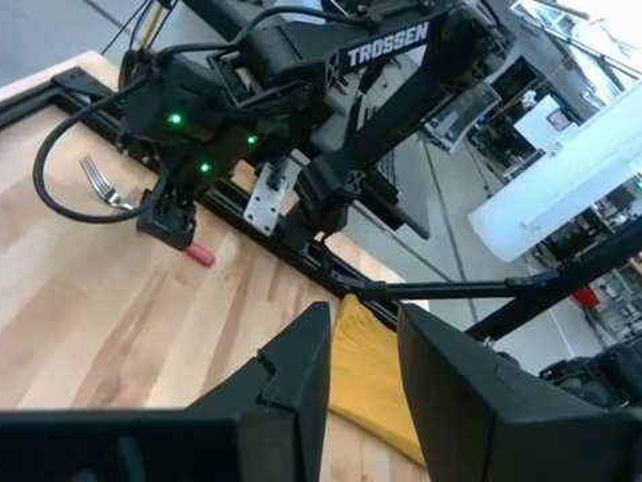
Q: distance between the spot at (72, 234) and the napkin located at (371, 368)? 428 millimeters
the depth at the napkin located at (371, 368)? 633 millimeters
what is distance between the spot at (174, 368) and the fork located at (109, 186) 243 millimeters
Determine the distance from the spot at (104, 63) to the spot at (134, 101). 387 millimeters
